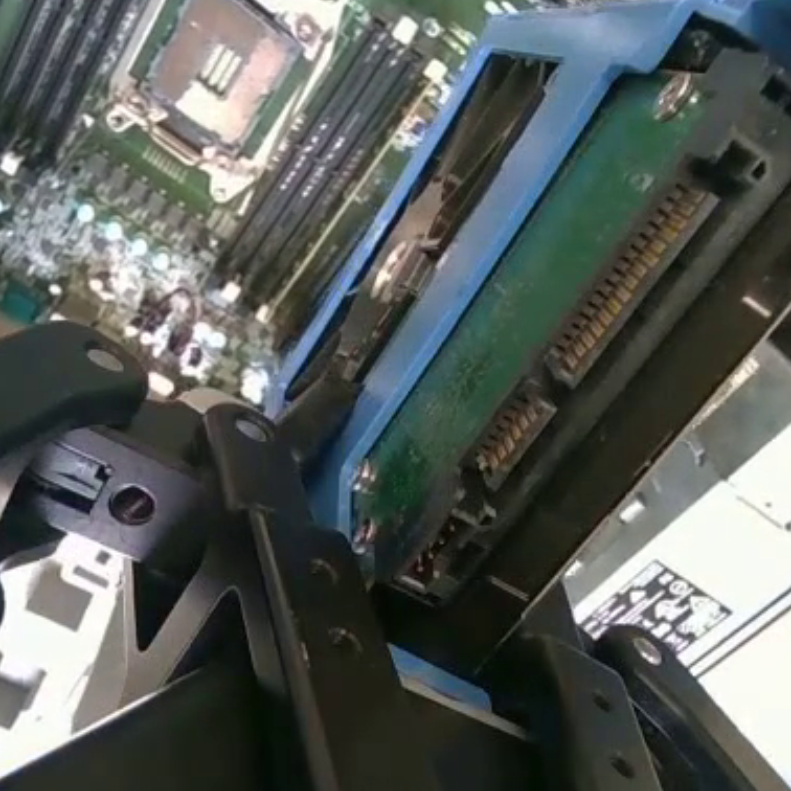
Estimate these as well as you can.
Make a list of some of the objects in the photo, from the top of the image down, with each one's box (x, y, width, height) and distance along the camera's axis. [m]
1. black RAM slot: [224, 23, 157, 239], 0.374 m
2. black RAM slot: [226, 31, 167, 237], 0.402 m
3. black RAM slot: [243, 46, 165, 243], 0.393 m
4. black RAM slot: [253, 54, 170, 247], 0.380 m

